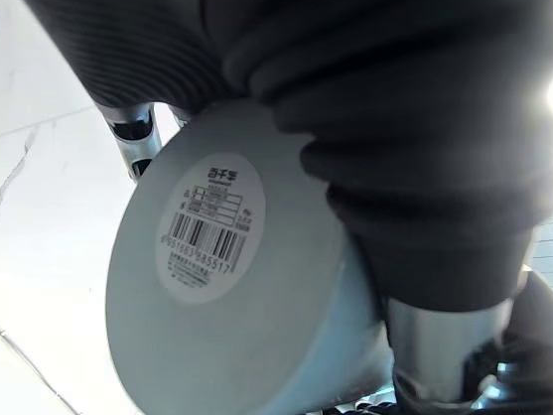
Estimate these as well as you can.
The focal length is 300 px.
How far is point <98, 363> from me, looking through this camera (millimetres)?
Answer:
680 millimetres
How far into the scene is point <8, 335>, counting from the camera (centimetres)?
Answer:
57.6 centimetres
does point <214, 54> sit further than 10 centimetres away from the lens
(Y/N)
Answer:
N
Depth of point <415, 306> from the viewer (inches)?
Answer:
2.7 inches
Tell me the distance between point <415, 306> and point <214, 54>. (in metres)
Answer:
0.077 metres
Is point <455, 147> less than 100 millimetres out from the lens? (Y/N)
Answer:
Y
